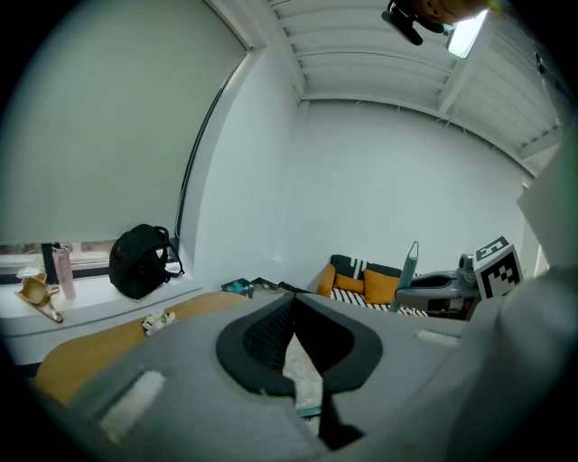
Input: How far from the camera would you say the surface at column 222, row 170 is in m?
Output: approx. 0.87 meters
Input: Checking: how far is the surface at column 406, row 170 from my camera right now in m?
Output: approx. 1.24 meters
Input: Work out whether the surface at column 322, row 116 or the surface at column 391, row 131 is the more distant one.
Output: the surface at column 322, row 116
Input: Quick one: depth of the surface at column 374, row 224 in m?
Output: approx. 1.38 meters
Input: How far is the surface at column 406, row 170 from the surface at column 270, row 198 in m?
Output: approx. 1.65 meters
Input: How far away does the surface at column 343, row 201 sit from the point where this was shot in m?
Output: approx. 1.48 meters
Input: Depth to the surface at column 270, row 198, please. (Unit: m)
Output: approx. 1.53 meters
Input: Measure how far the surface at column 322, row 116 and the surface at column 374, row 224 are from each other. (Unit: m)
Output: approx. 1.57 meters
